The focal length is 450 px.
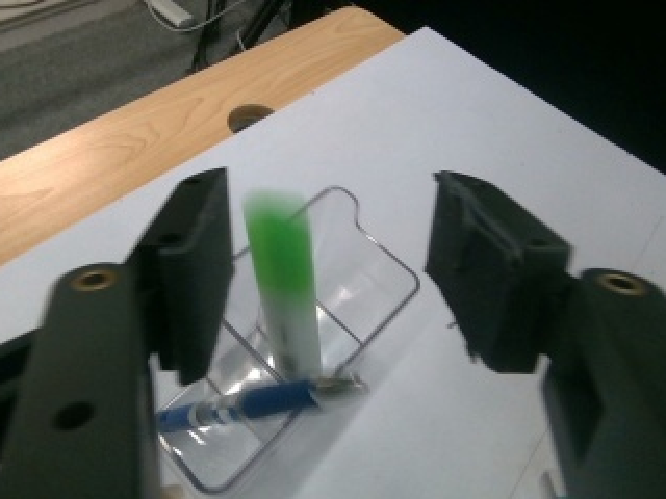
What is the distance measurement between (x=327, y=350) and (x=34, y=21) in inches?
64.44

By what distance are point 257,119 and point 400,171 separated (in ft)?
0.452

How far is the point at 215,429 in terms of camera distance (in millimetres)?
231

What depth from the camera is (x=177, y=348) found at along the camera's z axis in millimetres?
86

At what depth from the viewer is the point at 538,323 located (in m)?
0.087

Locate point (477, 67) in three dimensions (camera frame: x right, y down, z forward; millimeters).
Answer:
(154, -195, 492)

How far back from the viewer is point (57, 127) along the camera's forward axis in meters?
1.131

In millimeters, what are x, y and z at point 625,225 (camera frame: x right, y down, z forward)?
(250, -21, 403)

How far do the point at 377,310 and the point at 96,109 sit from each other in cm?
121.7

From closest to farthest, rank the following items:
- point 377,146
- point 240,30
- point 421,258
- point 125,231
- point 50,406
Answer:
point 50,406, point 125,231, point 421,258, point 377,146, point 240,30

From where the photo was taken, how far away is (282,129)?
375 mm

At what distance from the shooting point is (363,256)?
231 millimetres

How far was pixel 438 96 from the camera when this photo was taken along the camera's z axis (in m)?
0.449

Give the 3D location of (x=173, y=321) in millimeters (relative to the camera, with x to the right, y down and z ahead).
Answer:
(-30, 14, 84)

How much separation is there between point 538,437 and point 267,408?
0.643 ft

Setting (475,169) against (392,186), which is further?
(475,169)

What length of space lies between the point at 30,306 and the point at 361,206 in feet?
0.752

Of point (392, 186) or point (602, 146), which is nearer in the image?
point (392, 186)

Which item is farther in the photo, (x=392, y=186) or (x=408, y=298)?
(x=392, y=186)

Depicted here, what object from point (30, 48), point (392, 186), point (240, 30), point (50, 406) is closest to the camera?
point (50, 406)

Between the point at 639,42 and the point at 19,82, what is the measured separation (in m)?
1.430

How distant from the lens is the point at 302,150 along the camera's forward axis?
0.367 metres

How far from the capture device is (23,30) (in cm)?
131.4
